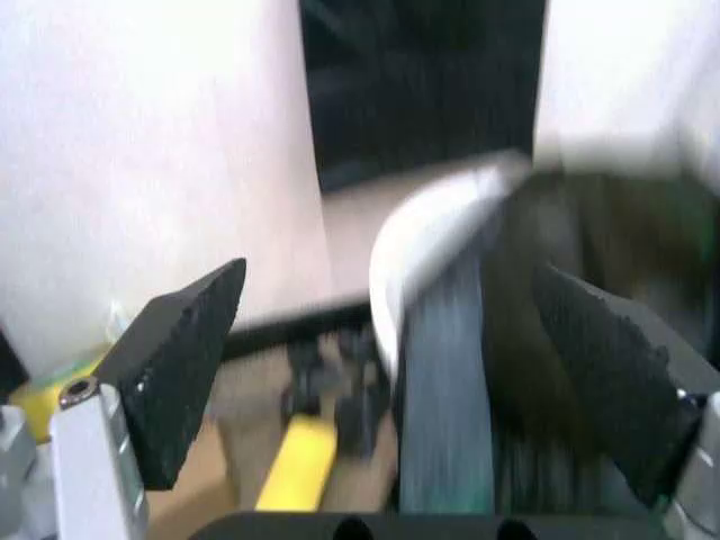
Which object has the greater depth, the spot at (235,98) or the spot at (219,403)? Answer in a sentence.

Of the spot at (235,98) and the spot at (219,403), the one with the larger depth is the spot at (219,403).

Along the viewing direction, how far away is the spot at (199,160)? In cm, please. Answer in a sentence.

Along the camera's viewing axis, the spot at (199,160) is 45.7cm out.

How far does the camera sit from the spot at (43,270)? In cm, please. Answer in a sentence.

The camera sees the spot at (43,270) at a depth of 46.9cm.

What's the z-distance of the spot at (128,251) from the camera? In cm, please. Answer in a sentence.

The range from the camera to the spot at (128,251) is 48.2cm.

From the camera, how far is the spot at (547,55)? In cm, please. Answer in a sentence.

The distance from the camera to the spot at (547,55) is 49.0cm.

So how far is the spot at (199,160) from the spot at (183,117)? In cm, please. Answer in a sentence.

From the spot at (199,160) to the spot at (183,117) it is 4.1cm.

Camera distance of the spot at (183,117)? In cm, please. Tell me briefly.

The spot at (183,117) appears at a camera distance of 43.5cm.

